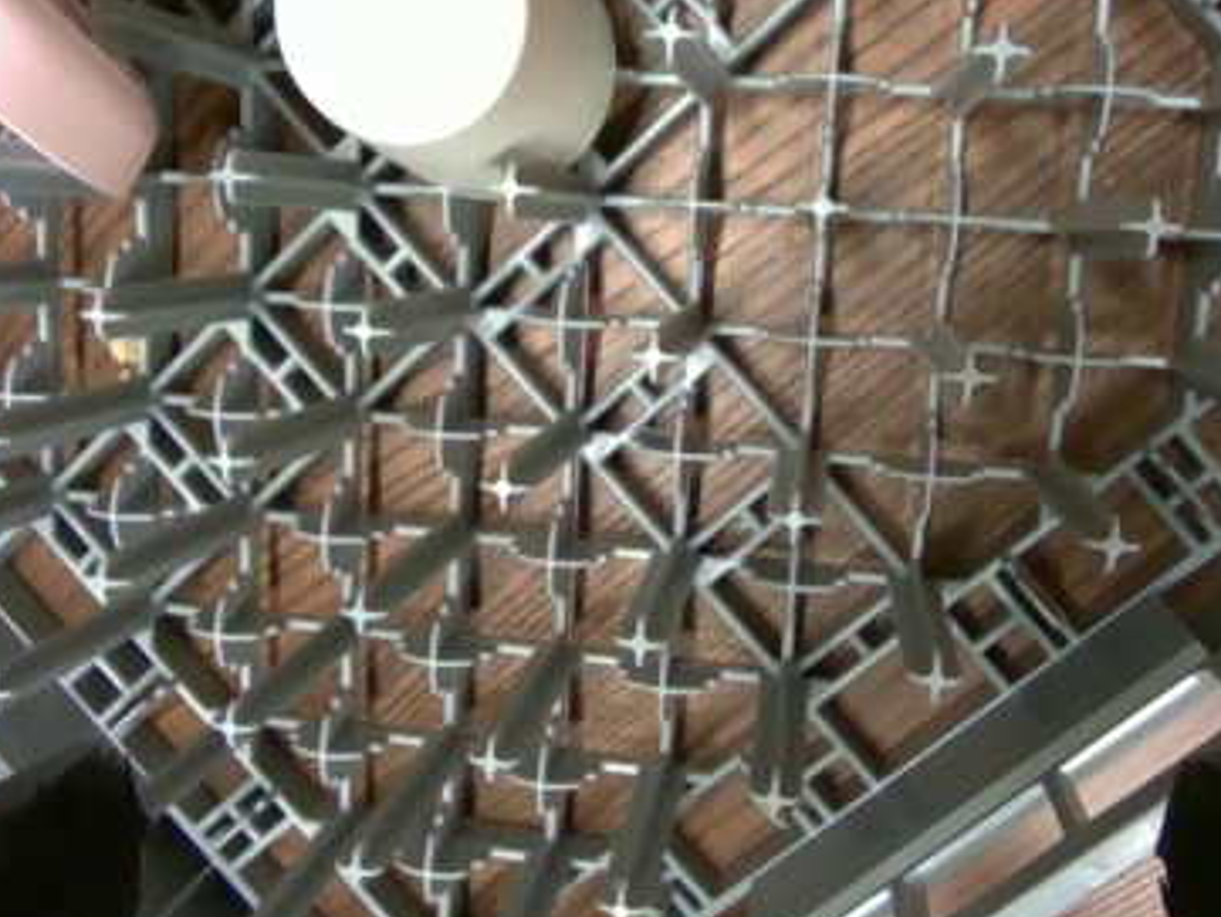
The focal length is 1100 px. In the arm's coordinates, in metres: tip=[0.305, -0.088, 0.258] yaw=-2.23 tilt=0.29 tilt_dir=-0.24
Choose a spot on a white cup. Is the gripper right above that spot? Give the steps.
White cup: pixel (444, 38)
Spot straight below the gripper: (755, 388)
Gap right in the picture: about -0.065 m
Gap up in the picture: about 0.090 m
Picture right, in the arm's axes = (cos(yaw), sin(yaw)) = (cos(-2.23), sin(-2.23)) = (-0.612, -0.790)
Picture up, in the arm's axes = (-sin(yaw), cos(yaw)) = (0.790, -0.612)
Move = gap right * picture right + gap up * picture up = -0.065 * (-0.612, -0.790) + 0.090 * (0.790, -0.612) = (0.111, -0.004) m
Target = tip + move = (0.305, -0.088) + (0.111, -0.004) = (0.416, -0.092) m
Distance to move = sqrt(0.111^2 + (-0.004)^2) = 0.111 m
Lined up (within 0.02 m)? 0.111 >= 0.02, so no
